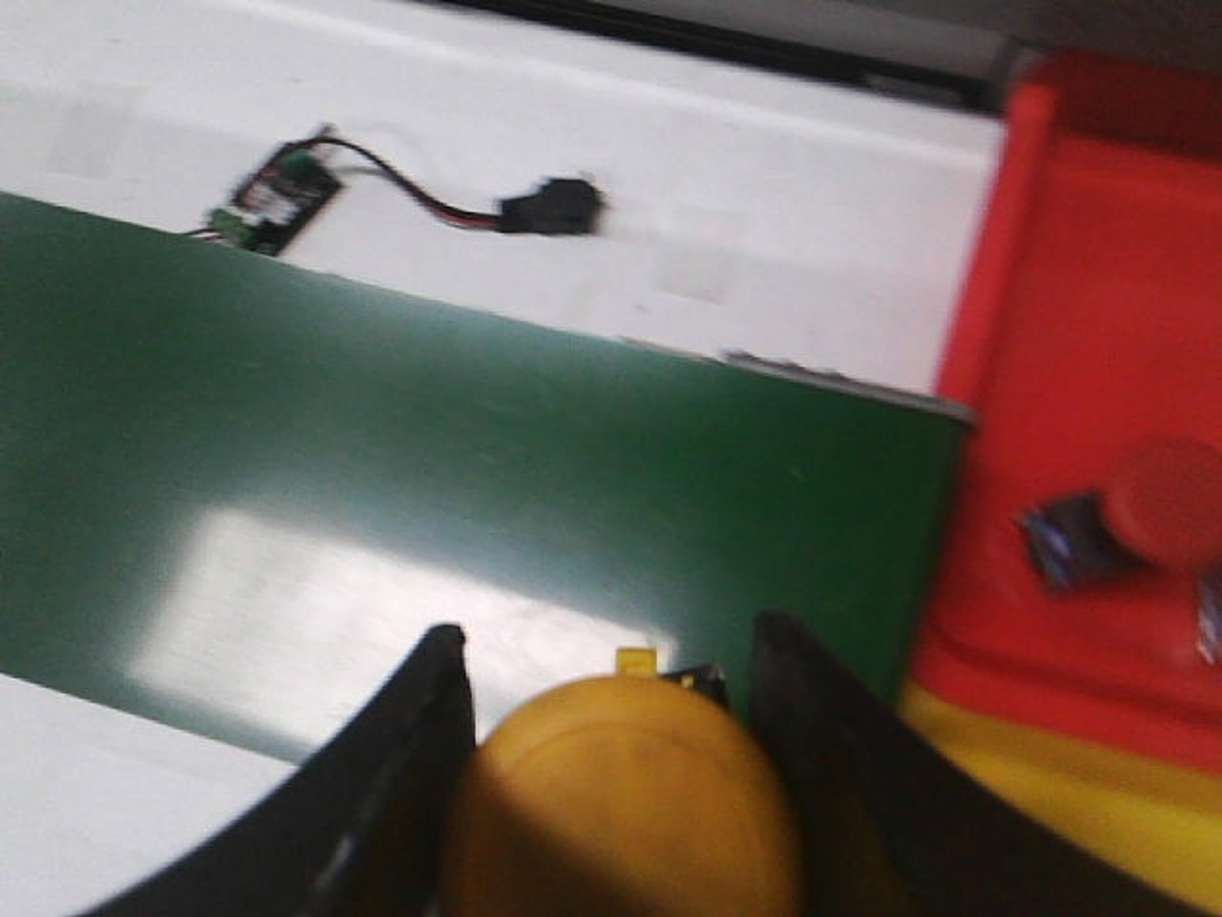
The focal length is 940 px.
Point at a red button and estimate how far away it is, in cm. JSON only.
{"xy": [1165, 491], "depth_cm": 25.7}
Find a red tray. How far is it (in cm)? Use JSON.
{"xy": [1083, 352], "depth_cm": 34.7}
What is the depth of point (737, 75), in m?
0.39
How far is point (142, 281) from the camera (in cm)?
31.1
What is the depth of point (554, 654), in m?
0.27
